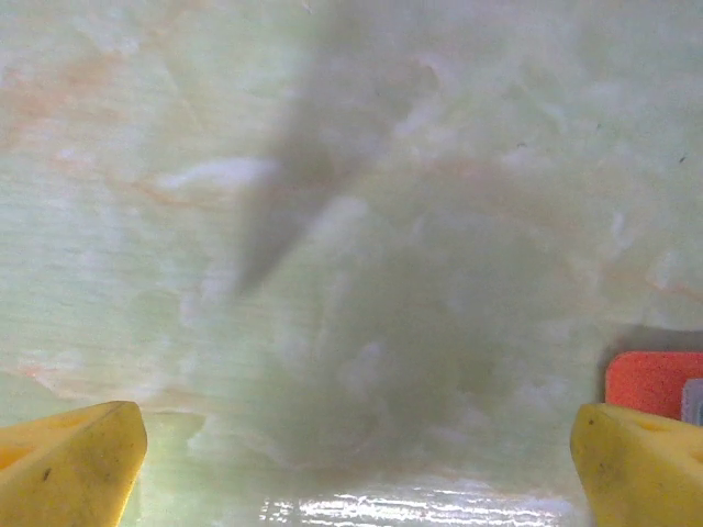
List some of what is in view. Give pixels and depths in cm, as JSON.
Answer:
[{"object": "card holder", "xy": [654, 382], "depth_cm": 11.4}]

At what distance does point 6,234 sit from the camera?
103mm

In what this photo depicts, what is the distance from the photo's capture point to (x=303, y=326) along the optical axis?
111 millimetres

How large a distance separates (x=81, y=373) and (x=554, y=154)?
13.8cm

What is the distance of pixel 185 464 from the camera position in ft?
0.350

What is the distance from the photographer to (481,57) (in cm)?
12.0

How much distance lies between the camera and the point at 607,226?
124mm

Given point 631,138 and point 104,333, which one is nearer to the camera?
point 104,333

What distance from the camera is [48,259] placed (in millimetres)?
104

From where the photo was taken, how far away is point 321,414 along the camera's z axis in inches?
4.39

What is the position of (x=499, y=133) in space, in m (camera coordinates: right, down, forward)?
(0.041, -0.036, 0.120)

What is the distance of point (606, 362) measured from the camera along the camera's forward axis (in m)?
0.122

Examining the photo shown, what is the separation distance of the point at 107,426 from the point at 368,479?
6.5 centimetres

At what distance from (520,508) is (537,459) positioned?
0.56 inches

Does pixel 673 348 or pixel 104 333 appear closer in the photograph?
pixel 104 333

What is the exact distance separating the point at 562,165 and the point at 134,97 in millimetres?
117

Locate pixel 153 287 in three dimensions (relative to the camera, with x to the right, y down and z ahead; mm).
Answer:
(-49, 6, 107)
